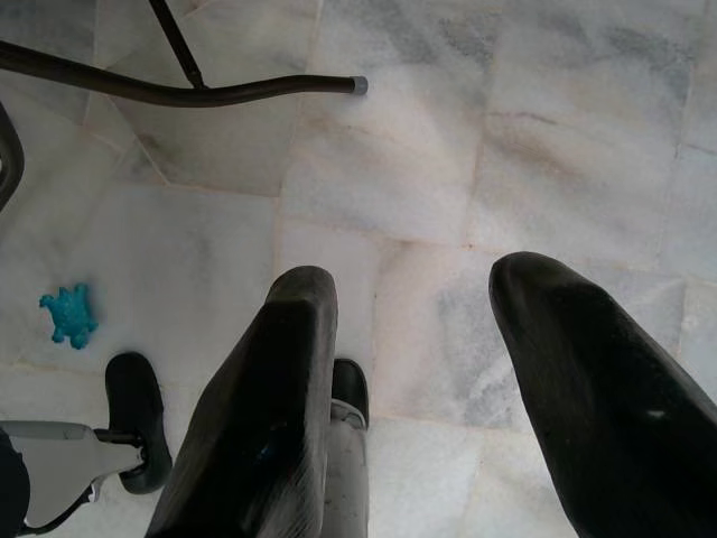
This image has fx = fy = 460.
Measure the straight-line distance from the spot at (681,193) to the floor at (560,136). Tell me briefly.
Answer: About 0.192 m apart.
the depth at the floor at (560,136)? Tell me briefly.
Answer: About 0.670 m.
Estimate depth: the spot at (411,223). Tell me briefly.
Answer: It's 0.661 m away.
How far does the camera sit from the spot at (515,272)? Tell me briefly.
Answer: Roughly 0.093 m.
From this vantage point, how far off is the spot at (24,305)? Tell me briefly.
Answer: Maybe 0.658 m.
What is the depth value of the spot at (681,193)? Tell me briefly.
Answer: The depth is 0.667 m.
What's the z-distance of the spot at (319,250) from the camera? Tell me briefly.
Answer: 0.659 m or so.
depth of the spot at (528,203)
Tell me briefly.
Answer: Roughly 0.663 m.
